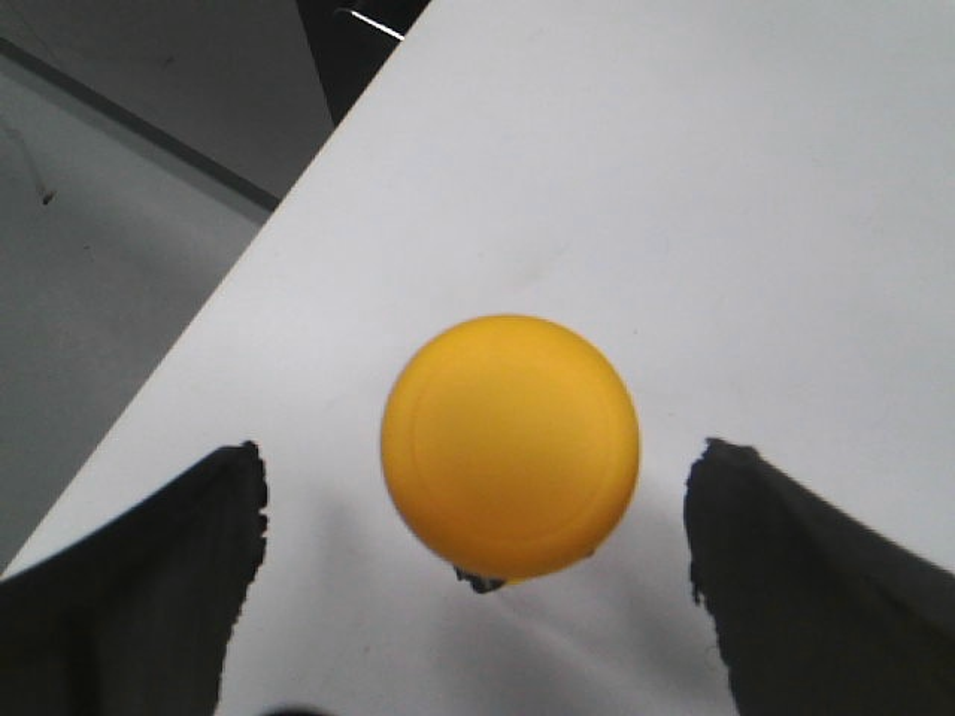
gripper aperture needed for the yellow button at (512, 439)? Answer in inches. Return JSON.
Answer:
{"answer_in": 1.5}
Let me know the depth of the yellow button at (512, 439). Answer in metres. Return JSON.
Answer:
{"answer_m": 0.108}
